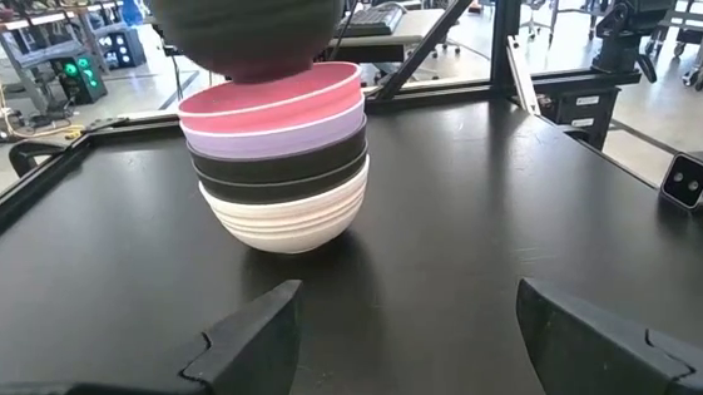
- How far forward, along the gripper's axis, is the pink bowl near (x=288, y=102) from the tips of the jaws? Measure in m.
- 0.180 m.
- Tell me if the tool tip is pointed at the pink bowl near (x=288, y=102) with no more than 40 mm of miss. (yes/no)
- No.
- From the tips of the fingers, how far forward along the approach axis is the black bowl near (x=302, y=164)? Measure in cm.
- 18.7 cm.
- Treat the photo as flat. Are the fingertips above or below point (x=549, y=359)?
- Above.
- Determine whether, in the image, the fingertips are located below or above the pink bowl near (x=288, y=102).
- Below.
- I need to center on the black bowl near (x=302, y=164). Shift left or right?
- Left.
